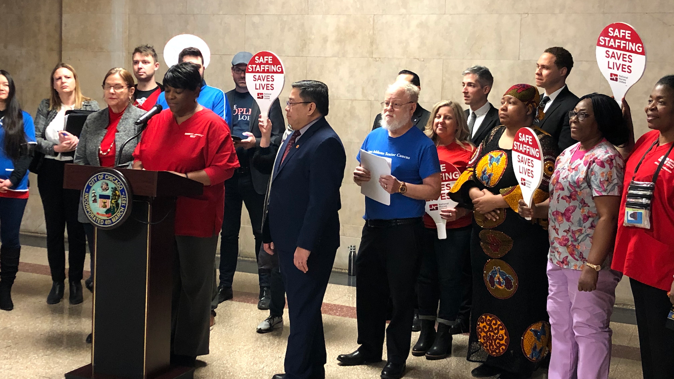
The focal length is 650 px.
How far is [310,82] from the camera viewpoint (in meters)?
3.29

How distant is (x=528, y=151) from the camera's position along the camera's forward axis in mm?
3105

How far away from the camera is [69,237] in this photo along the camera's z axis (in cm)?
476

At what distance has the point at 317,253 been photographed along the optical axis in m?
3.20

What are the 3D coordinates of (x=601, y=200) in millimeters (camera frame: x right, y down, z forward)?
(1159, 48, 2863)

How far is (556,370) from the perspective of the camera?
320cm

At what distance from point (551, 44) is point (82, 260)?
4.12 meters

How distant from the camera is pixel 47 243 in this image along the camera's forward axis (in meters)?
4.77

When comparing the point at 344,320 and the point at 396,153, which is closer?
the point at 396,153

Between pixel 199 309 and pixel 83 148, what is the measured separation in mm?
1213

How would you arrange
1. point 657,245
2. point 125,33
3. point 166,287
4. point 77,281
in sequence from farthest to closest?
point 125,33
point 77,281
point 166,287
point 657,245

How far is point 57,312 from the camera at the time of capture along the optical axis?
15.0 ft

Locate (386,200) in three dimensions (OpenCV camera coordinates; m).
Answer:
(0.26, 0.06, 3.44)

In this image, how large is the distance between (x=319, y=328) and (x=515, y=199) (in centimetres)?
120

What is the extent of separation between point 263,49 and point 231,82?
467mm

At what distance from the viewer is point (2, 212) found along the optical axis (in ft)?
15.3

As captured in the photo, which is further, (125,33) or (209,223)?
(125,33)

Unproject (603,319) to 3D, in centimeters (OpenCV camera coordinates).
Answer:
(121, 59, 296)

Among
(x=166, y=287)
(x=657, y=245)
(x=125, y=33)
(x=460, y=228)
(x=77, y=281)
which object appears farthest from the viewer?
(x=125, y=33)

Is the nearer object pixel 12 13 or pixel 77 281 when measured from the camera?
pixel 77 281

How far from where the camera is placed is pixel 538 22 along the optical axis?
18.0 ft

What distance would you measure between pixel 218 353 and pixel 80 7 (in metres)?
4.73

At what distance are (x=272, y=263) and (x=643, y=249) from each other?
7.01 ft
